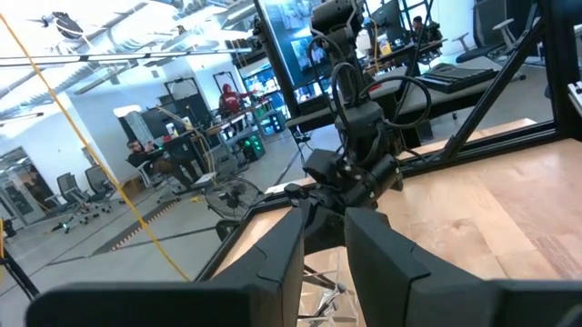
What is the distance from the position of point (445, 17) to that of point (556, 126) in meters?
4.062

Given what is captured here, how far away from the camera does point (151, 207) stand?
462.2 centimetres

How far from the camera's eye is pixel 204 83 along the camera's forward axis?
16.703 feet

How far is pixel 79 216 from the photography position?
200.59 inches

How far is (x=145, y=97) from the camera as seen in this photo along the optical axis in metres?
4.981

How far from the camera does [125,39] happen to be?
13.920 ft

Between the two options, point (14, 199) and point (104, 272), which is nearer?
point (104, 272)

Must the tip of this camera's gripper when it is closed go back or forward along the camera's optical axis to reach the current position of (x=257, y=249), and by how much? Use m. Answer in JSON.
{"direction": "back", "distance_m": 0.037}

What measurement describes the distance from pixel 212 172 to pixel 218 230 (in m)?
4.010

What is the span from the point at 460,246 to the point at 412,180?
25.8 centimetres

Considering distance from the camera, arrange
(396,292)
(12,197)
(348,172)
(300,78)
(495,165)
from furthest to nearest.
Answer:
1. (12,197)
2. (300,78)
3. (495,165)
4. (348,172)
5. (396,292)

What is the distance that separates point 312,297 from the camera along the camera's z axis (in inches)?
17.46

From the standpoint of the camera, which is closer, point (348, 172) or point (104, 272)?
point (348, 172)

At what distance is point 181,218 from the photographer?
12.312ft

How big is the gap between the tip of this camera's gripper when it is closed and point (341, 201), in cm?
27.1

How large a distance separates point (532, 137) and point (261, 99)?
190.52 inches

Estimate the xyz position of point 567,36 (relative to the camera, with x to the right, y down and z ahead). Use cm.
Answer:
(48.6, -23.0, 51.8)

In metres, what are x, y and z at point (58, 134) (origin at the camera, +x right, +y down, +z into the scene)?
(-3.946, -0.532, 4.896)

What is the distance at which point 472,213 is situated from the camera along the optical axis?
48.2cm

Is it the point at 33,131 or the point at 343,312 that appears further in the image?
the point at 33,131

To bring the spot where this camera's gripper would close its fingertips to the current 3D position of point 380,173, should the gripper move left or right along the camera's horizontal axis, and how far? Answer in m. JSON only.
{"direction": "right", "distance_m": 0.109}

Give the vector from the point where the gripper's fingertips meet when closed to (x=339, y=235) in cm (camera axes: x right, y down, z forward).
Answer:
(4.8, 6.8, 26.0)

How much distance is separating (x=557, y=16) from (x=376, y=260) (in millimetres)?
681

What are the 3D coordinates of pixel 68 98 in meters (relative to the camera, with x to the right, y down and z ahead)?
(-3.493, -1.057, 4.528)

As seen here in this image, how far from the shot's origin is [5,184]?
4489mm

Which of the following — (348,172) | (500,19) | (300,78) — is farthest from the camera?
(500,19)

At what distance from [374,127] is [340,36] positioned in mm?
165
